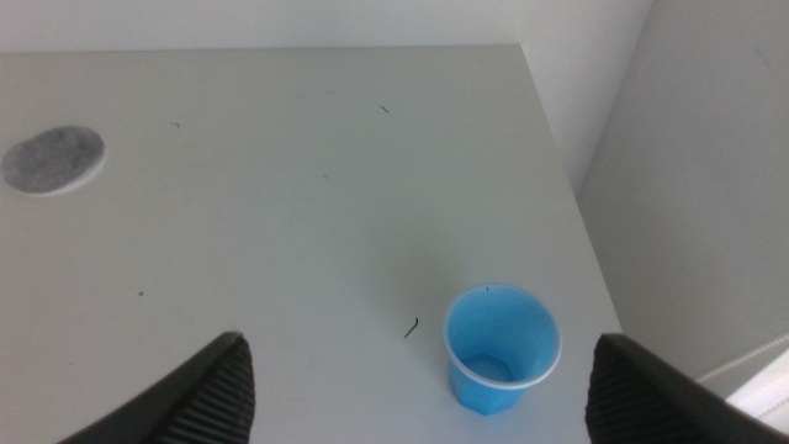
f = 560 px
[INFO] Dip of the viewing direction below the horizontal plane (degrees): 51 degrees
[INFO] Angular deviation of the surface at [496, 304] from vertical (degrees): 9 degrees
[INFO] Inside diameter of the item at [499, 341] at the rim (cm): 6.2 centimeters
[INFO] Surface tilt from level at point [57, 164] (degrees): 1 degree
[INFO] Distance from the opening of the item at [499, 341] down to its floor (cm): 7.2 centimeters
